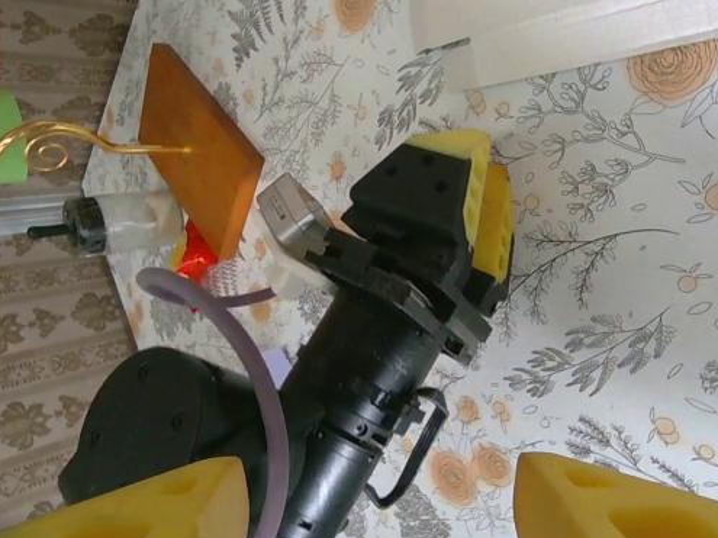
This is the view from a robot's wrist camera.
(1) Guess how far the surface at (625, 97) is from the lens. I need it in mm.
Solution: 264 millimetres
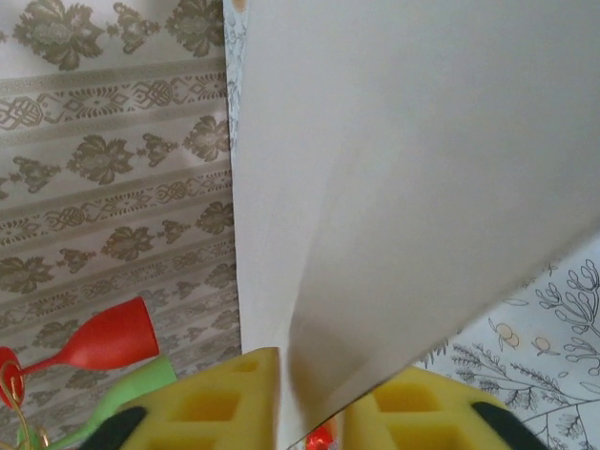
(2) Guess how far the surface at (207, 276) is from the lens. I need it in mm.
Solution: 669 millimetres
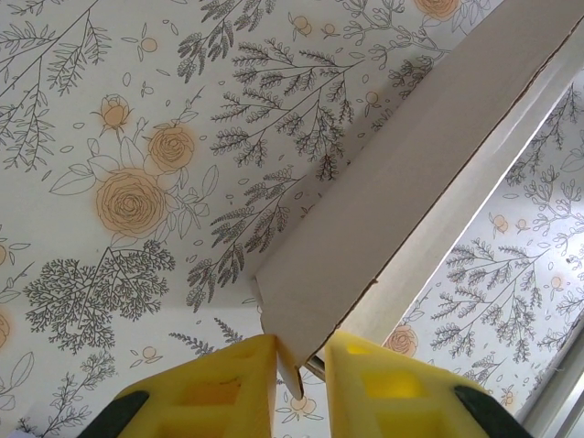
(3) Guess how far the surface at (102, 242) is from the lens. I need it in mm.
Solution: 212 millimetres
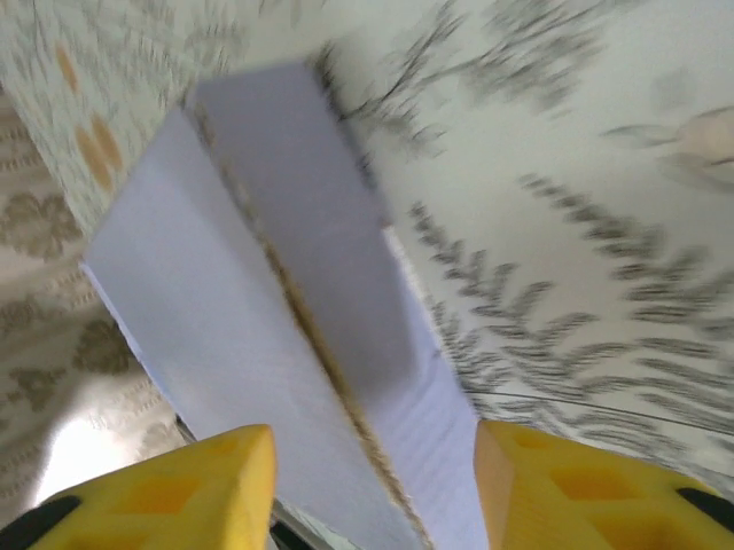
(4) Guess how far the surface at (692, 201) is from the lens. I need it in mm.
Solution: 64 millimetres
